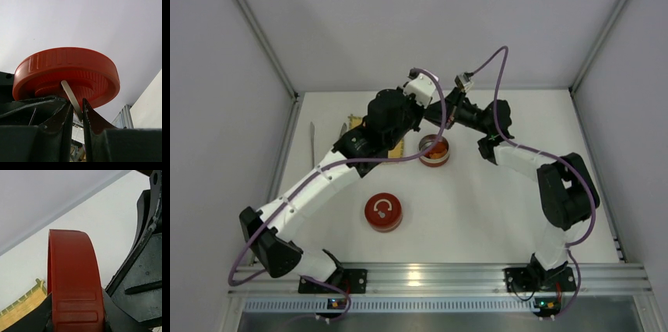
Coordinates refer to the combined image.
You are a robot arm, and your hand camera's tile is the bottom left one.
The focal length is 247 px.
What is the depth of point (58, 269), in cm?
9.8
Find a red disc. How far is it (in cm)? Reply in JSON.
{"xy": [73, 273], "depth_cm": 9.8}
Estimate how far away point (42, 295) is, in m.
0.540
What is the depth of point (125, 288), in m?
0.154
